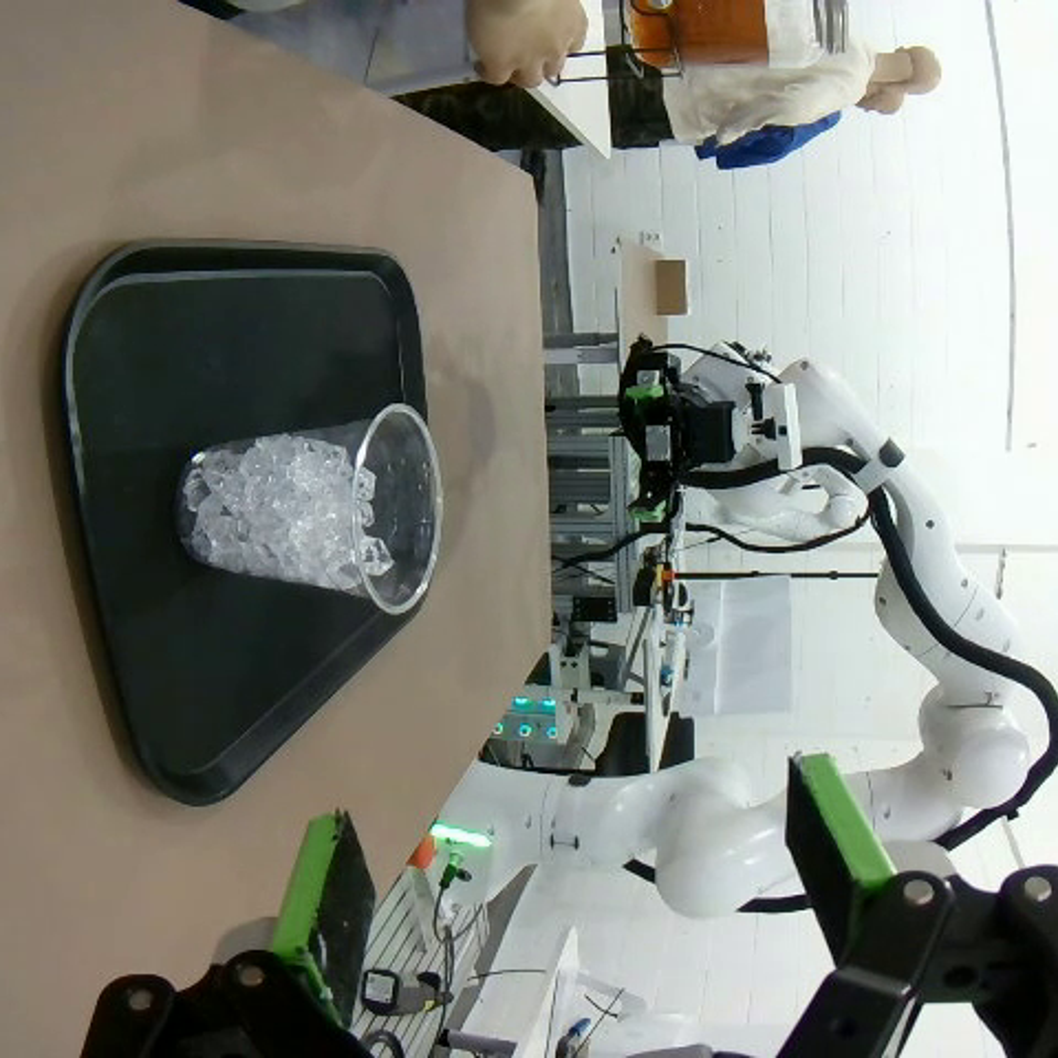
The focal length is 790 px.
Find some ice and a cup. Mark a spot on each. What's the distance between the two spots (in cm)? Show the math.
Ice: pixel (274, 508), depth ≈ 32.0 cm
Cup: pixel (331, 508), depth ≈ 31.9 cm
Offset across the image ≈ 2.6 cm
Depth offset = 32.0 − 31.9 = 0.1 cm
Straight-line distance = √(offset across the image² + depth offset²) = √(2.6² + 0.1²) = 2.6 cm
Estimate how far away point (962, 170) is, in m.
3.01
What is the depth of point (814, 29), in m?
0.74
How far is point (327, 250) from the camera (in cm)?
42.2
